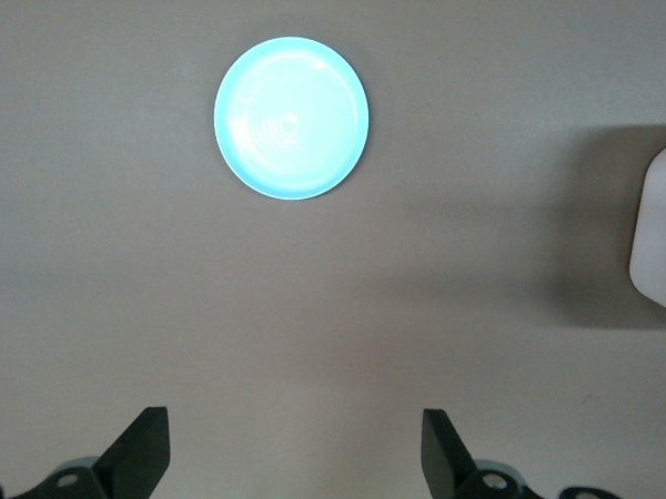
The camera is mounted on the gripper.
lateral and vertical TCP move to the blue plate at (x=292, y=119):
left: 0.03 metres, then up: 0.22 metres
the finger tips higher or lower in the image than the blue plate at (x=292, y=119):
lower
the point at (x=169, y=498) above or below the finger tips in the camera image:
below
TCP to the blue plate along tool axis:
0.38 metres
